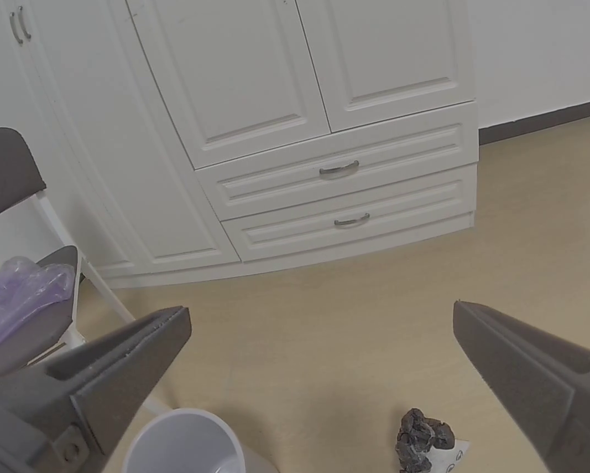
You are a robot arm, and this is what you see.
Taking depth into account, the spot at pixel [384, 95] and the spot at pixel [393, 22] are 17.7 centimeters apart.
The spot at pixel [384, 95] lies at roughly 61.5 centimeters from the camera.
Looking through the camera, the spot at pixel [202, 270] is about 106.3 centimeters away.
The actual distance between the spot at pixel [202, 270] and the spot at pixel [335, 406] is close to 66.0 centimeters.
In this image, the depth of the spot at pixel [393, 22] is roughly 50.0 centimeters.
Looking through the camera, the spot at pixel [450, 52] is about 52.8 centimeters away.
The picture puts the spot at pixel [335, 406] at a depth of 62.9 centimeters.
